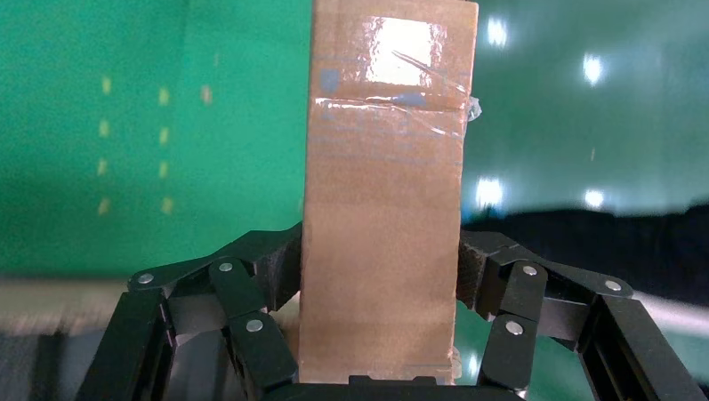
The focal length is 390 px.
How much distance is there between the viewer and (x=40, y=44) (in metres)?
0.52

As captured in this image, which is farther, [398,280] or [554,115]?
[554,115]

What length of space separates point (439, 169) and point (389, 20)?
5.0 cm

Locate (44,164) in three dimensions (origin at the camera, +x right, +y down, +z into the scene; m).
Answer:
(-0.417, -0.049, 0.513)

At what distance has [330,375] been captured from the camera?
5.17 inches

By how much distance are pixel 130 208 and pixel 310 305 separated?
51.8 centimetres

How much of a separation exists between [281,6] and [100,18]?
0.27 meters

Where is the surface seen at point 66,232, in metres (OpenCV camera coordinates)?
(-0.391, 0.044, 0.518)

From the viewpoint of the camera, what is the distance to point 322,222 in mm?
126

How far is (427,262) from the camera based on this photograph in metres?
0.13

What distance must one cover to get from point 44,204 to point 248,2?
422 mm

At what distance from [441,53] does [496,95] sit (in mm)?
742

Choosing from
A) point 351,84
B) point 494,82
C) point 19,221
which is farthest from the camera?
point 494,82

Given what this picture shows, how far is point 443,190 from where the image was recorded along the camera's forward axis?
12.7 centimetres

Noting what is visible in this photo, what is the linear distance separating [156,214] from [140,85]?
19.0cm

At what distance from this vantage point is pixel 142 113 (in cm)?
56.0

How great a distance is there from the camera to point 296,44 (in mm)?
644

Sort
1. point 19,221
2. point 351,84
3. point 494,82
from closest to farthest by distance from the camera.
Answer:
point 351,84
point 19,221
point 494,82

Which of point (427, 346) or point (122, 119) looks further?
point (122, 119)

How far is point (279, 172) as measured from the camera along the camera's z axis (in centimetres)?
62.2

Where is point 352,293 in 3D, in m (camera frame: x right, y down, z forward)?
(-0.001, 0.031, 0.129)

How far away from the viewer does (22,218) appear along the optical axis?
0.50 metres

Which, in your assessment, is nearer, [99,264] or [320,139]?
[320,139]
